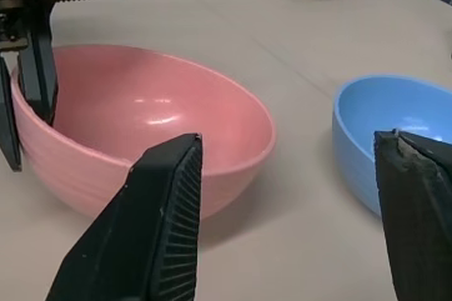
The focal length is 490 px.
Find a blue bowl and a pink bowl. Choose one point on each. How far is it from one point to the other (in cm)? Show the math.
Blue bowl: at (372, 104), depth ≈ 34.6 cm
Pink bowl: at (129, 99), depth ≈ 32.0 cm
Difference in the image plane ≈ 16.5 cm
Depth difference = 34.6 − 32.0 = 2.6 cm
Distance = √(difference in the image plane² + depth difference²) = √(16.5² + 2.6²) = 16.7 cm
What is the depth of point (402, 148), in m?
0.088
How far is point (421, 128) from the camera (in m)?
0.361
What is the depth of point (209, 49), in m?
0.441
